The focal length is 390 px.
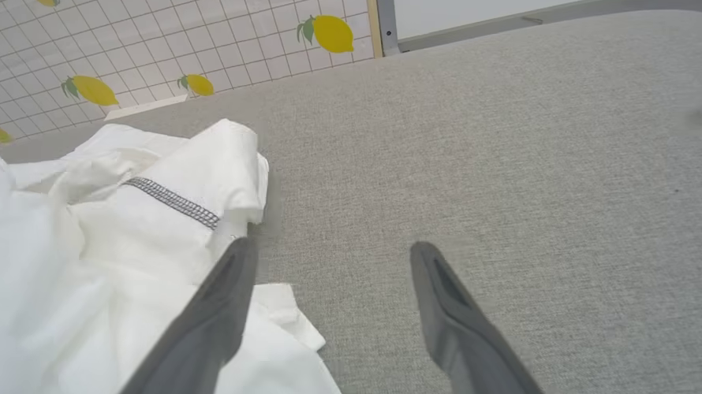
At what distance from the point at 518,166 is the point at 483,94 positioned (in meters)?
0.091

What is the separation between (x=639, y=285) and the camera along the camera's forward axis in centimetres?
18.7

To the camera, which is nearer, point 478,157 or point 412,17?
point 478,157

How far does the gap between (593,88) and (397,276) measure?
219 millimetres

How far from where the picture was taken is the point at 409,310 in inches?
7.62

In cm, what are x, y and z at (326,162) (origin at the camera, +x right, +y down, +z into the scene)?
(-1.8, -2.5, 28.5)

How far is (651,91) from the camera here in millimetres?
292

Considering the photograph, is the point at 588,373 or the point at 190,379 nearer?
the point at 190,379

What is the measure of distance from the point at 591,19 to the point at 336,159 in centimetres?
30.6

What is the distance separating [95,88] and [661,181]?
3.483 ft

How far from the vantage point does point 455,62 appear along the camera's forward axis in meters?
0.373

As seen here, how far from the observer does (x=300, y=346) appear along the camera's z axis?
0.169 metres

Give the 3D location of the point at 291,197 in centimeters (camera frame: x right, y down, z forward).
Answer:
(-4.0, 0.0, 26.4)

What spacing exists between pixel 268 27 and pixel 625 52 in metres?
0.687

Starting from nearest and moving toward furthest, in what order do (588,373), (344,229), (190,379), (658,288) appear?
(190,379)
(588,373)
(658,288)
(344,229)

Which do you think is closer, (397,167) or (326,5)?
(397,167)

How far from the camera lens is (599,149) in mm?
255

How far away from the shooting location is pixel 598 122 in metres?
0.274

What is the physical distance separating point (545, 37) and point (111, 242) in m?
0.398

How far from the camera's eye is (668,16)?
0.377m

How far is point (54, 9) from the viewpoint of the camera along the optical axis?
0.766 m

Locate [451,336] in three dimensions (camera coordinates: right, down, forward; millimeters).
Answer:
(20, 28, 78)

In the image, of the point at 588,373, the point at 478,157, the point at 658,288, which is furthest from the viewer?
the point at 478,157
